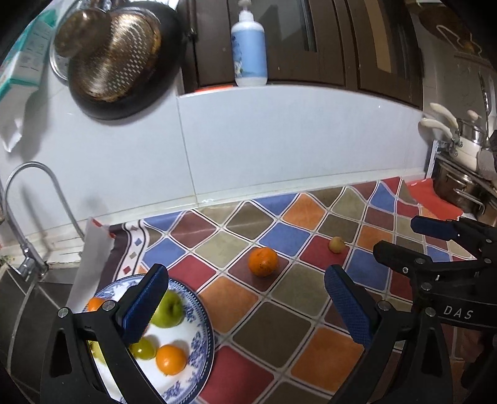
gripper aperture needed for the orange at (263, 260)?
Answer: about 4.1 cm
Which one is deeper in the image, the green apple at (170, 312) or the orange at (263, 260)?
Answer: the orange
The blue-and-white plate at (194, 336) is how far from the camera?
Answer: about 17.8 cm
